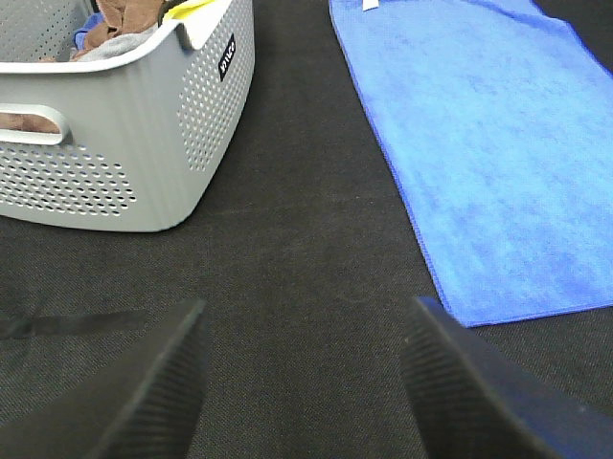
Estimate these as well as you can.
how about pixel (139, 400), is it farther than 10 cm from the camera no
how about pixel (103, 126), is it farther than 60 cm from the camera no
how about pixel (533, 326), is it farther than 30 cm from the camera yes
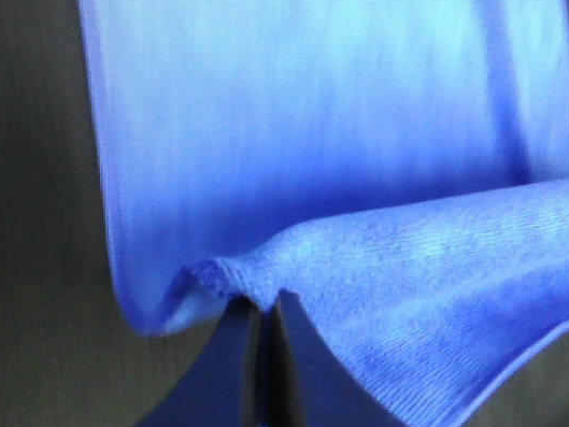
how about pixel (52, 130), is it farther than 26 cm from the camera no
how about pixel (71, 126), is it farther than 13 cm from the camera yes
how about pixel (520, 375), is it farther than 50 cm from the camera no
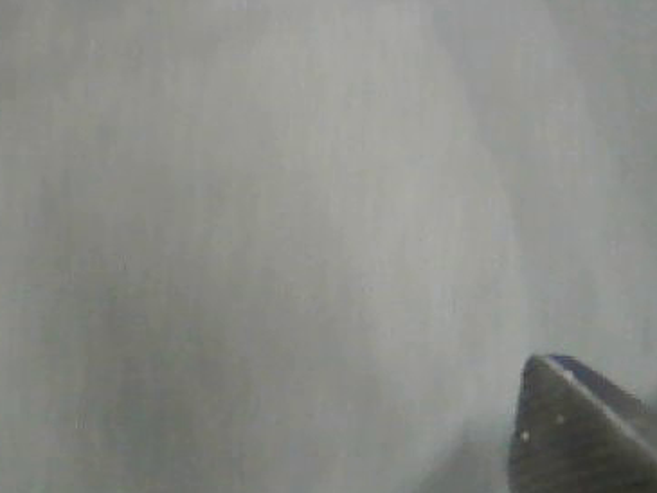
how about pixel (351, 315), is it farther than 90 cm from the camera no
how about pixel (166, 288), is it farther than 80 cm from the camera no
how about pixel (652, 430), is it farther than 7 cm from the camera yes
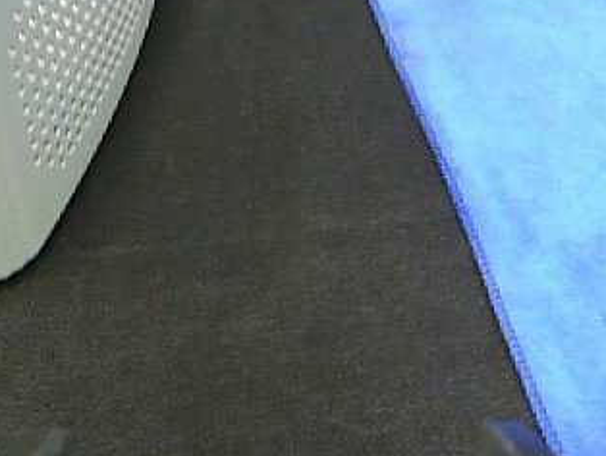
how about pixel (27, 45), is it farther than 80 cm from the camera no
how about pixel (325, 124), is it farther than 90 cm from the camera no
how about pixel (330, 389), is it farther than 20 cm from the camera yes
